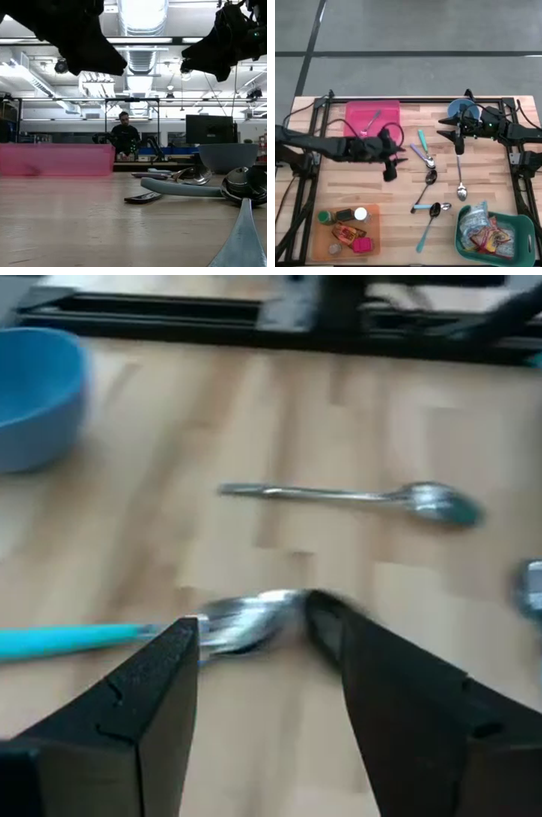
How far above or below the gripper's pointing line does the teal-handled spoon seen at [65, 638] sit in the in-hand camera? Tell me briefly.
Shift 10.0 centimetres down to line up.

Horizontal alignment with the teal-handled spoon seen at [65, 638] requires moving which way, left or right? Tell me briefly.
Looks like left.

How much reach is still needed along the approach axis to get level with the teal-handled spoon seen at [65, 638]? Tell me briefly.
Estimated 17.0 centimetres.

